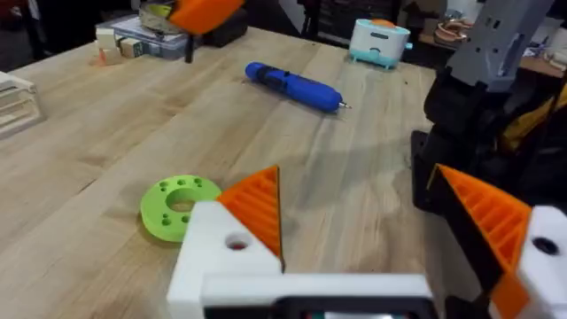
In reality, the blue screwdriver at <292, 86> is 4 centimeters wide.
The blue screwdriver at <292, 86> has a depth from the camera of 60 centimeters.
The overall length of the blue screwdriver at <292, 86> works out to 21 centimeters.
